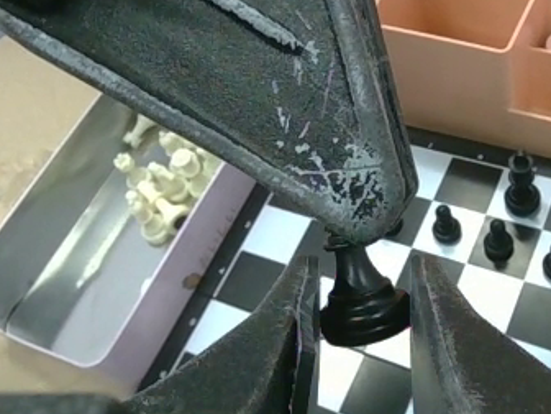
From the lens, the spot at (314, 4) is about 4.8 in away.
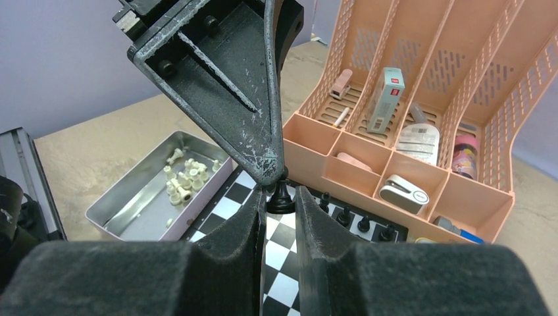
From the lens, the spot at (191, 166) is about 18.3 in away.
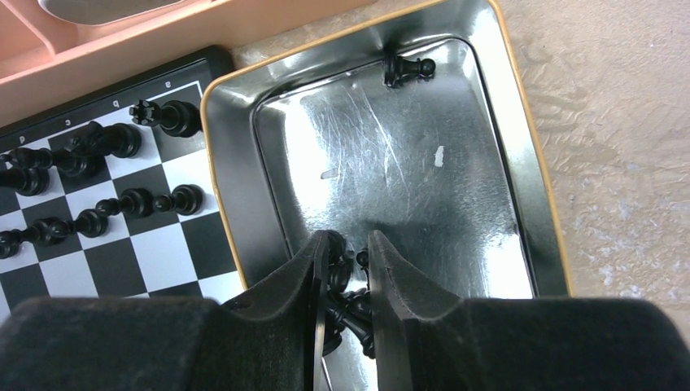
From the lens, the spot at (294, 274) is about 3.7 in away.
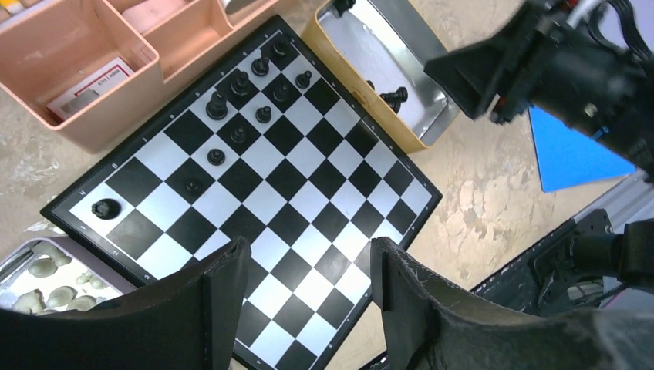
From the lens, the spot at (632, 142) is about 8.5 in away.
